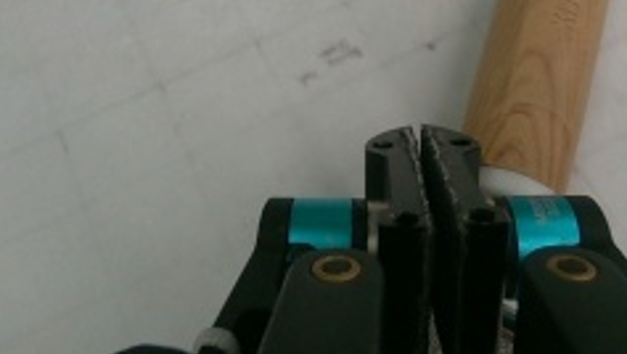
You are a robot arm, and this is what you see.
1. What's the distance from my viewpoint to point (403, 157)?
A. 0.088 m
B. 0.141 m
A.
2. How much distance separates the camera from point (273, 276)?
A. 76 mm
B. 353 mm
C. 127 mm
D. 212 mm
A.
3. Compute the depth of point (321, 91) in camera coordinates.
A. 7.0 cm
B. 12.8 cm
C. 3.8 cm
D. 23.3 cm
B.
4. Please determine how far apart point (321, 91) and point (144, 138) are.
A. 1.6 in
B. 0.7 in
A.
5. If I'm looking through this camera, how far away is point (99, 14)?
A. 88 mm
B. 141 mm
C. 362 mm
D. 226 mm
B.
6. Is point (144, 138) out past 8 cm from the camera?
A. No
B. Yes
B.
